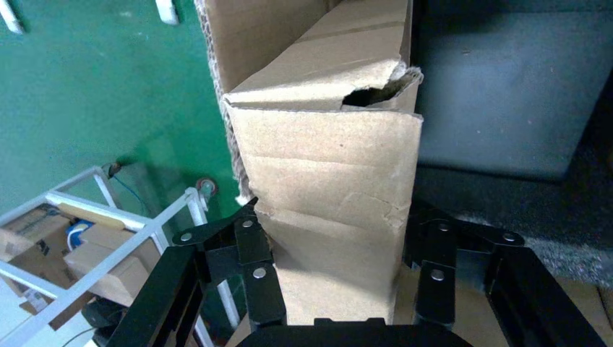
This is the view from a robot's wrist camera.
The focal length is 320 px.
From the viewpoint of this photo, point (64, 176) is eight feet away.
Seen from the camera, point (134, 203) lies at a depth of seven feet.
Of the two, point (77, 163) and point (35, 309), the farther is point (77, 163).
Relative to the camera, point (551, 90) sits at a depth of one foot.
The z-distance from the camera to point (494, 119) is one foot.
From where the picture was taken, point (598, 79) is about one foot away.
